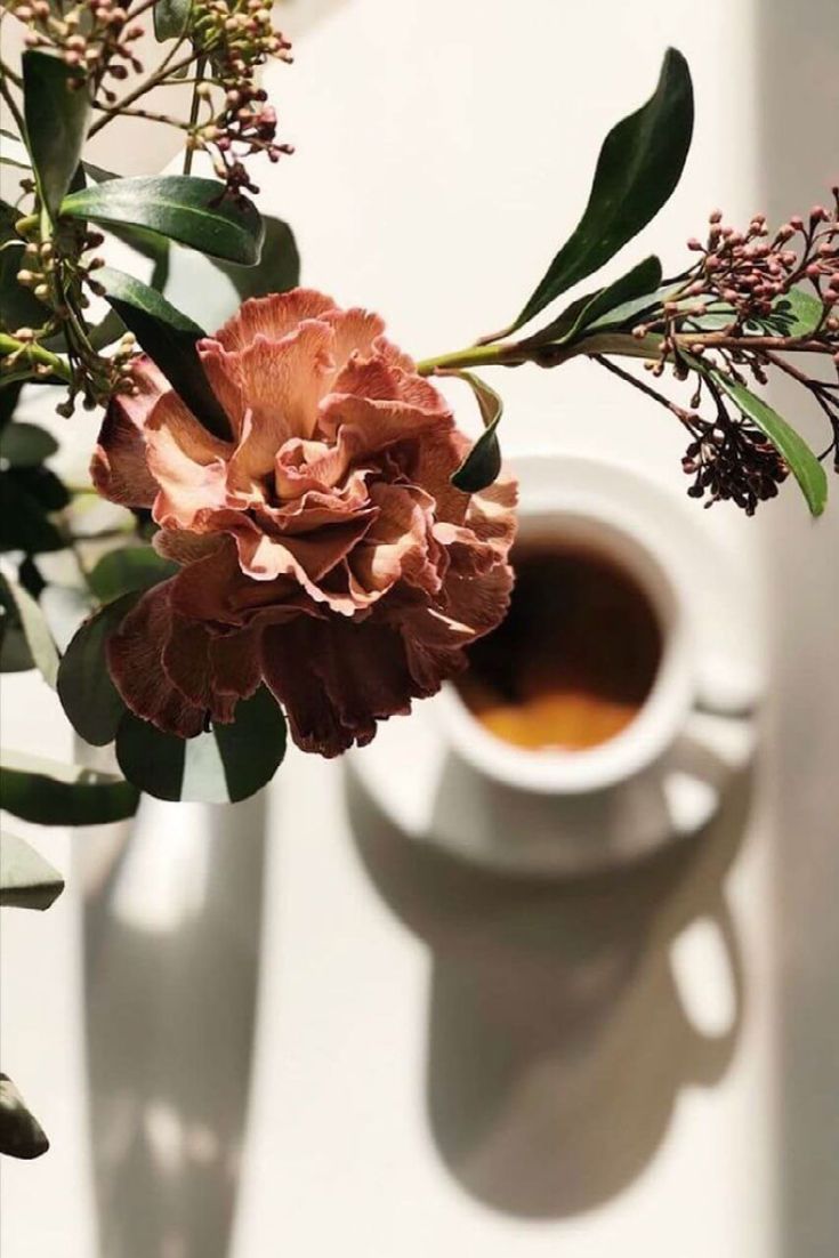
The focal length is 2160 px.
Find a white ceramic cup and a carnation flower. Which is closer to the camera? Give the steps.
White ceramic cup: at (666, 682), depth ≈ 60.5 cm
Carnation flower: at (304, 531), depth ≈ 41.2 cm
Compare the depths: 41.2 < 60.5
Closer to the camera: carnation flower
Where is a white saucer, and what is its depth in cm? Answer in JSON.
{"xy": [634, 801], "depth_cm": 62.2}
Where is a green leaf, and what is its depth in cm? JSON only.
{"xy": [627, 184], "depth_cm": 42.1}
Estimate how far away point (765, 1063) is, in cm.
62.0
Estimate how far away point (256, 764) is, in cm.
47.2
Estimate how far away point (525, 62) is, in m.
0.65
